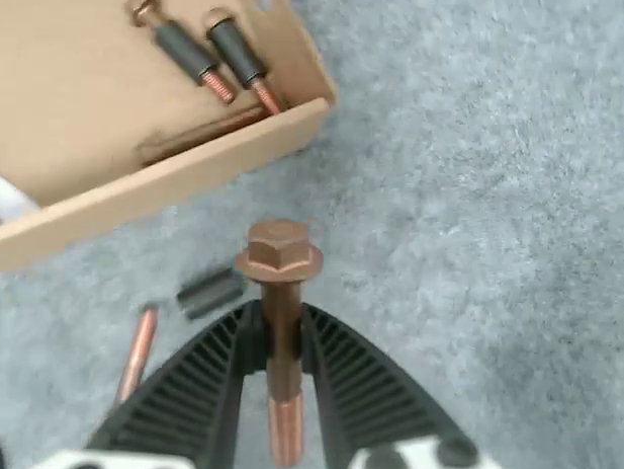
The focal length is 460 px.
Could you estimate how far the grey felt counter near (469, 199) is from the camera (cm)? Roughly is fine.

25 centimetres

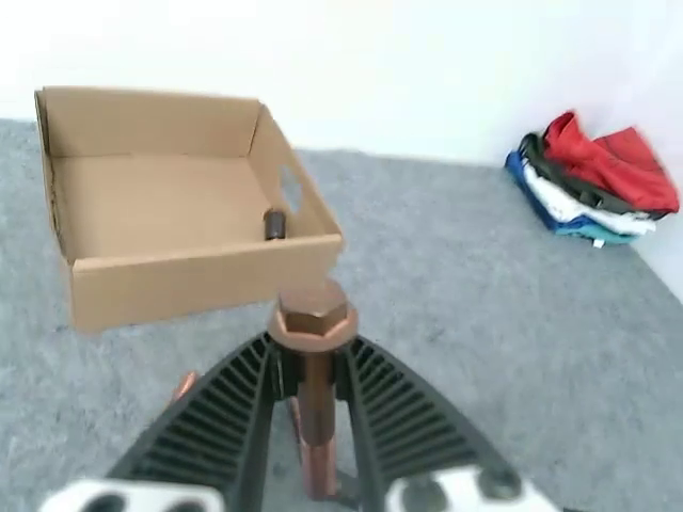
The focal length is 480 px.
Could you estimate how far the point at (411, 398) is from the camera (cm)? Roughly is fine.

9 centimetres

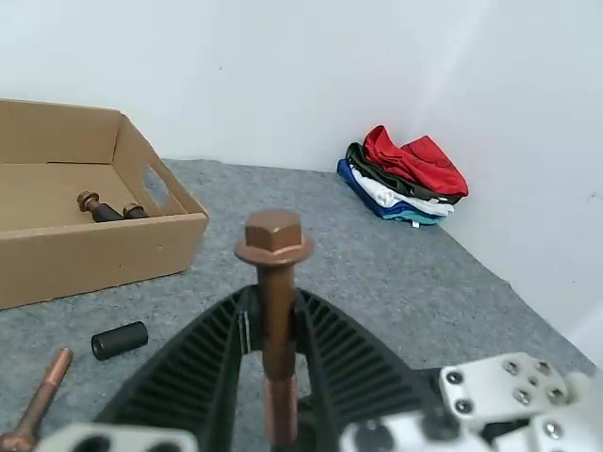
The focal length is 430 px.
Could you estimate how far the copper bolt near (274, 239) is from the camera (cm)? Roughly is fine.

11 centimetres

